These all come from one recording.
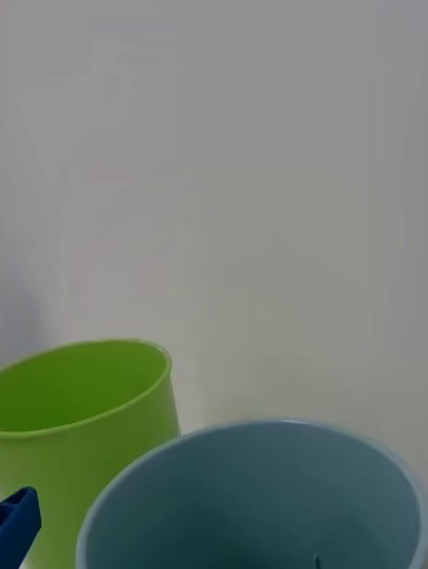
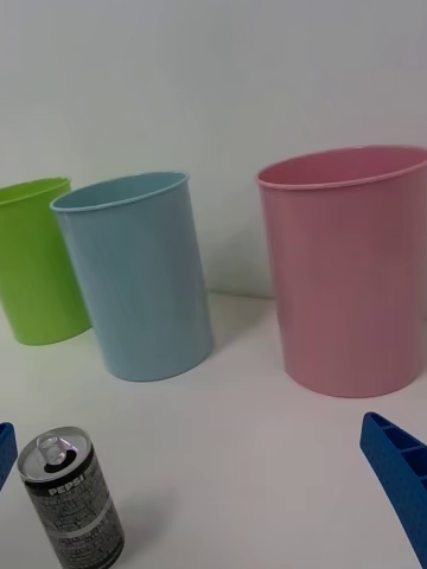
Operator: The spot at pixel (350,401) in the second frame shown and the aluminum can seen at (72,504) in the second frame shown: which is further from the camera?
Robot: the spot at pixel (350,401) in the second frame shown
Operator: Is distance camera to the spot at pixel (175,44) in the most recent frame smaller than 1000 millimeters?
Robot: yep
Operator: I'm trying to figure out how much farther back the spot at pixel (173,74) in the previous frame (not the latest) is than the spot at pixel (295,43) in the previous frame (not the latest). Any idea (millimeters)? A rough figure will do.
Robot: Estimated 111 millimeters.
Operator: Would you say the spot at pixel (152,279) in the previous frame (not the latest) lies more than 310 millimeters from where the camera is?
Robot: yep
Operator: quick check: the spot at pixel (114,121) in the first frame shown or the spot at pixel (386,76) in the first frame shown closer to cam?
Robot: The spot at pixel (386,76) in the first frame shown sits closer.
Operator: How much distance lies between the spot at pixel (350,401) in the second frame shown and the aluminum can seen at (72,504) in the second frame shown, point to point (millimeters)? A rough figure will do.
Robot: Roughly 293 millimeters.
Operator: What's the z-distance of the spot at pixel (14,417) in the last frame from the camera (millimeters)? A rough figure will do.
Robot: Maybe 535 millimeters.
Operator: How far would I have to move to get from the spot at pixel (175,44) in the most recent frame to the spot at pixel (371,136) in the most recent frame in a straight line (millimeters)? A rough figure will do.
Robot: Roughly 286 millimeters.
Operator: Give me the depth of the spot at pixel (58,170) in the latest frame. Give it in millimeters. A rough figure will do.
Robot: Looks like 861 millimeters.
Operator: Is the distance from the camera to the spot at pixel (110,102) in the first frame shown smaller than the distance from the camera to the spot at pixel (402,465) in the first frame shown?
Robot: nope
